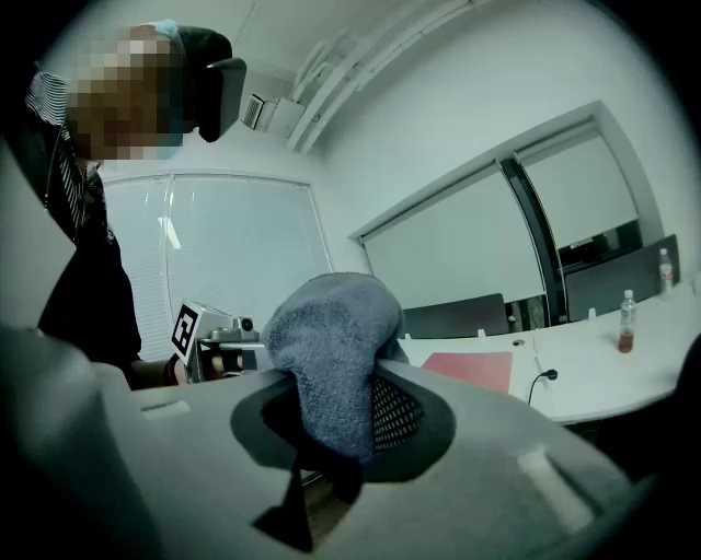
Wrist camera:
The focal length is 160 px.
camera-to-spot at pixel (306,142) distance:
1376 mm
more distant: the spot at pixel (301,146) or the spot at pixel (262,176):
The spot at pixel (301,146)
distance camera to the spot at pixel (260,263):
1060 mm
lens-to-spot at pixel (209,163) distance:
918 mm
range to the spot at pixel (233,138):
1061 mm
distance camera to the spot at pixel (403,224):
1273 mm
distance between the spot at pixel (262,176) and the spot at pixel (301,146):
640 mm
